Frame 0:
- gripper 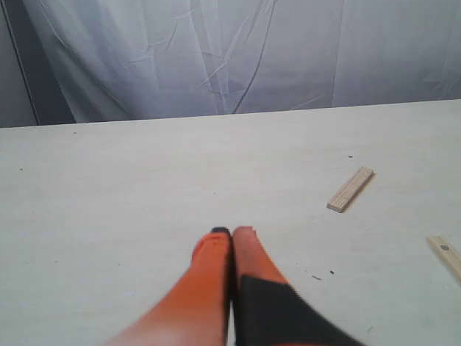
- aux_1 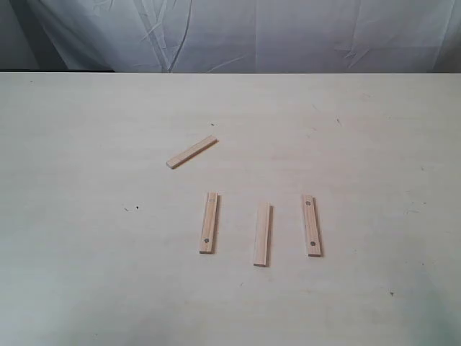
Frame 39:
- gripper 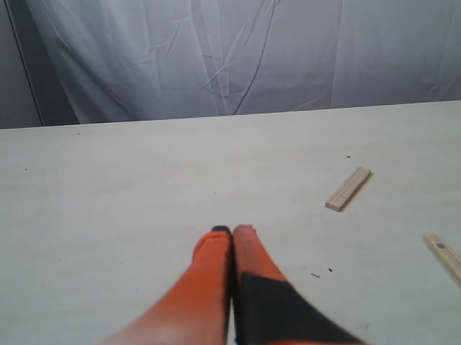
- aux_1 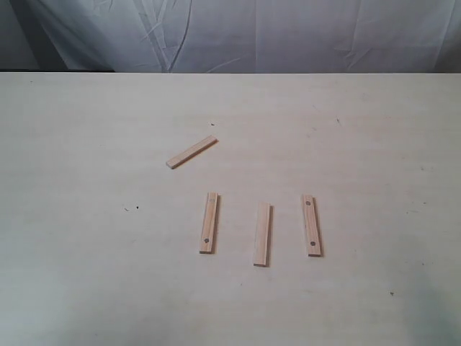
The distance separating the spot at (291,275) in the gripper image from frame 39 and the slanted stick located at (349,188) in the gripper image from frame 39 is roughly 17.8 centimeters.
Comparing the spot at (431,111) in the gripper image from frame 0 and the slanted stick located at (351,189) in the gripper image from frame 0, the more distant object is the spot at (431,111) in the gripper image from frame 0.
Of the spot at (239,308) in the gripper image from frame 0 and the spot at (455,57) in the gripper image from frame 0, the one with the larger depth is the spot at (455,57) in the gripper image from frame 0.
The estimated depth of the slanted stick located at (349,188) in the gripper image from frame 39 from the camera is 47.9 centimeters.
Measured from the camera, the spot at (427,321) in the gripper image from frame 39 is 30.6 centimeters away.
